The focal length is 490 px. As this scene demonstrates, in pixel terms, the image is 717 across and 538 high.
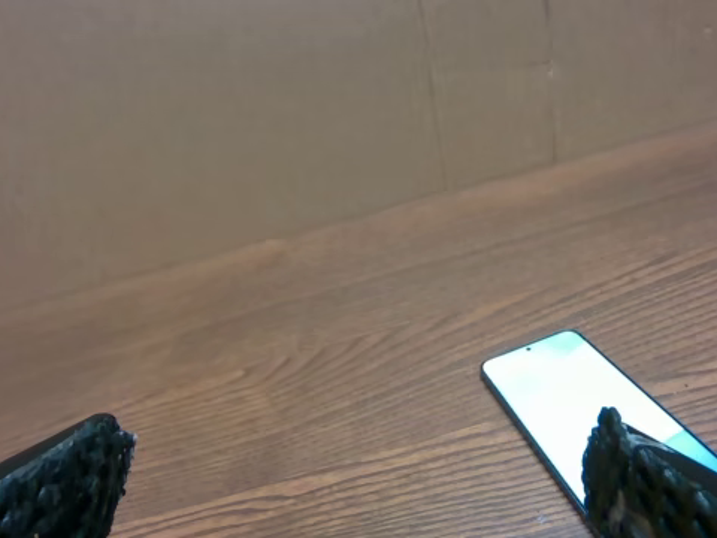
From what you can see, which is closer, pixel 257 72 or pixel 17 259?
pixel 257 72

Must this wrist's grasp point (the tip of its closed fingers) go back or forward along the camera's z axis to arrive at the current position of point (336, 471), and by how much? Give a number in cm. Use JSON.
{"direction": "forward", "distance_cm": 20.2}

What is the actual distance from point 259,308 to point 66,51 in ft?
1.126

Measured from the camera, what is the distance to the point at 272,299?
49.4 cm

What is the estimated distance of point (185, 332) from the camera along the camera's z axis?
47.9 centimetres

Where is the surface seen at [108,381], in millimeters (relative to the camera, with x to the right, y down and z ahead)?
(-226, 102, 437)

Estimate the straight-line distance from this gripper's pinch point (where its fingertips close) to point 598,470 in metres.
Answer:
0.048

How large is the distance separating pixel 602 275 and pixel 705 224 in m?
0.121

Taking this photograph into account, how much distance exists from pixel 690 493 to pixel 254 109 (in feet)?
1.848

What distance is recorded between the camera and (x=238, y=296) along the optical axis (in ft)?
1.697

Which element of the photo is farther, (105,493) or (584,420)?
(584,420)

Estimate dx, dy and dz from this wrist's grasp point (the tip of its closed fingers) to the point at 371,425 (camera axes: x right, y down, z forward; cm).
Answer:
(0.9, 7.0, 22.7)

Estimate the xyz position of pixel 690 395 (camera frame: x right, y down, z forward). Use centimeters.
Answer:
(19.6, 7.5, 28.2)

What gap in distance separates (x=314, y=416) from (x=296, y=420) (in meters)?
0.013

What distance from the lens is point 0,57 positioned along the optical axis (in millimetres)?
509

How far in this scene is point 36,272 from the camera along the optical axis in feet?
2.028

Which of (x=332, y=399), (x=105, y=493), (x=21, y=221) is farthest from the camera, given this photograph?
(x=21, y=221)

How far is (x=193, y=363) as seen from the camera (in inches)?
16.98

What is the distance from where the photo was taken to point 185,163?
0.579m

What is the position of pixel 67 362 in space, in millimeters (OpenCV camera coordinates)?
(-291, 94, 486)

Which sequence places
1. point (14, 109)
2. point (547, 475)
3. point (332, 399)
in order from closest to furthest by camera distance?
point (547, 475)
point (332, 399)
point (14, 109)

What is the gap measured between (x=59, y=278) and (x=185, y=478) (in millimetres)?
428

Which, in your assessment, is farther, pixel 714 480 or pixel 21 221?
pixel 21 221

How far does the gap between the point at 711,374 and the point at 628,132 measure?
0.433 meters

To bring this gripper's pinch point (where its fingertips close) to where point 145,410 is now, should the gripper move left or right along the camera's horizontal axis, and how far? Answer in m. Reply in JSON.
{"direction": "left", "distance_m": 0.172}

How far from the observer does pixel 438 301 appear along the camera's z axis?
424 mm

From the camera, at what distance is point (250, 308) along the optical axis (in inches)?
19.30
